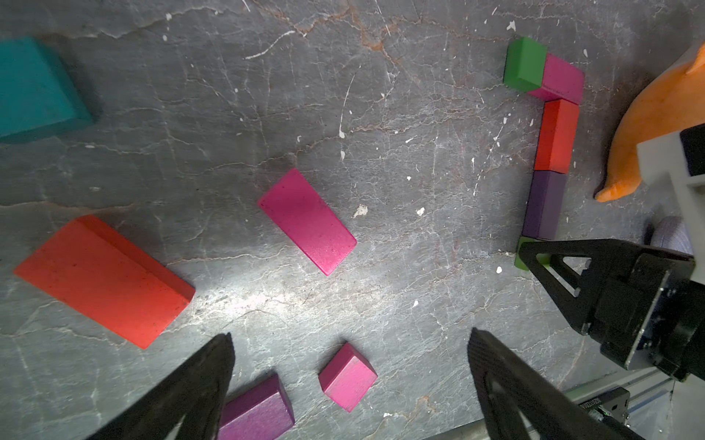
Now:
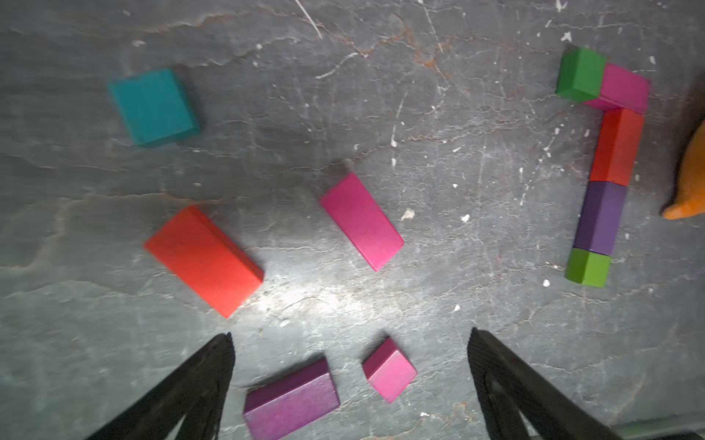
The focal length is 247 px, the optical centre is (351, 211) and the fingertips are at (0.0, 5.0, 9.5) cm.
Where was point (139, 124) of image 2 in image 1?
out of view
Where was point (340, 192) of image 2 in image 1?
[282, 191]
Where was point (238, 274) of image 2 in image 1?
[157, 295]
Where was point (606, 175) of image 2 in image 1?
[548, 164]
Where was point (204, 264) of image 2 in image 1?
[109, 287]
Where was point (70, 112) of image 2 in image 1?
out of view
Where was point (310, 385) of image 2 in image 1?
[258, 408]
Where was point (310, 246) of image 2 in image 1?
[250, 254]
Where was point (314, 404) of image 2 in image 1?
[264, 428]
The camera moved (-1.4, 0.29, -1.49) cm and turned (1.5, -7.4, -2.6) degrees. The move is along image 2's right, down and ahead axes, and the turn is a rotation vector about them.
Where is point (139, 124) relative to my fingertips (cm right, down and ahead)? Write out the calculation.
Match in image 1: out of view, so can't triangulate
Estimated depth ≈ 12.7 cm
Right of the camera ≈ -10.9 cm
Down from the camera ≈ -4.2 cm
Offset = (right, down, depth) - fingertips = (-10.9, -4.2, 12.7) - (0.0, 5.0, 9.5) = (-10.9, -9.2, 3.2) cm
Would the fingertips close on that exact spot? no
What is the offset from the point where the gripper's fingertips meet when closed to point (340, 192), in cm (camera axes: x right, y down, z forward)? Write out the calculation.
Match in image 1: (282, 191)
Lens distortion: small
Corrected for the turn = (282, 191) rotated by (-1.5, 7.4, 2.6) degrees = (316, 196)
Disparity in x = 316 - 340 = -24 px
Pixels from centre = 316 - 351 = -35 px
Depth = (focal length · move right - pixels from centre · move ahead) / disparity = (247 · (-1.4) - (-35) · (-1.49)) / (-24) = (-345.8 - 52.15) / (-24) = -397.95 / (-24) = 16.6 cm
Right of the camera = (x - centre x) · depth / focal length = (340 - 351) · 16.6 / 247 = -0.7 cm
Down from the camera = (y - centre y) · depth / focal length = (192 - 211) · 16.6 / 247 = -1.3 cm
Offset = (right, down, depth) - fingertips = (-0.7, -1.3, 16.6) - (0.0, 5.0, 9.5) = (-0.7, -6.3, 7.1) cm
Would the fingertips close on that exact spot? no
